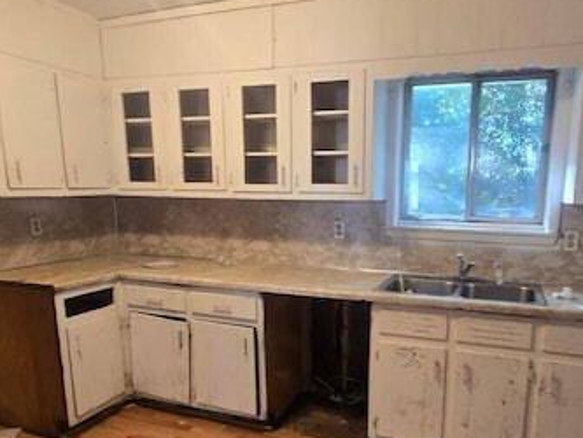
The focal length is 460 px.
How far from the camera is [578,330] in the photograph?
1.93m

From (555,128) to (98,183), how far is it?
2907mm

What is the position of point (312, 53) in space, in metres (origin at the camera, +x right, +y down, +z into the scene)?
(0.14, -0.92, 2.77)

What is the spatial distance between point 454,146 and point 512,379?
144 centimetres

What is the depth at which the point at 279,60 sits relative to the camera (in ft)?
9.37

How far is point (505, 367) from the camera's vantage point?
6.72 ft

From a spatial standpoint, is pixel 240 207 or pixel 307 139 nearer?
pixel 307 139

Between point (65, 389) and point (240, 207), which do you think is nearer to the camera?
point (65, 389)

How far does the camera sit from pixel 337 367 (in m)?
3.10

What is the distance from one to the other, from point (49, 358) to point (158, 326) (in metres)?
0.60

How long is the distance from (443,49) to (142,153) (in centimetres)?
207

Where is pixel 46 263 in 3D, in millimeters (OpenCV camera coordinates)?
(-1640, 333, 3252)

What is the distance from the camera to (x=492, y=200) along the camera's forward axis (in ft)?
8.88

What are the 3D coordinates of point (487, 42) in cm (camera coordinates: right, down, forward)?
(99, -86, 234)

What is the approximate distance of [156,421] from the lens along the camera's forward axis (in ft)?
9.24

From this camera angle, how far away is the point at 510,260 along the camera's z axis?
8.38 feet

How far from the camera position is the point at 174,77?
3165 mm

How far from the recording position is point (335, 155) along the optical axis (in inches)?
109

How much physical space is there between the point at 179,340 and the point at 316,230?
1.13 meters

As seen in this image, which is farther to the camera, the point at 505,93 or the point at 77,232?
the point at 77,232

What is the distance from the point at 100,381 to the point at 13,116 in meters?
1.60
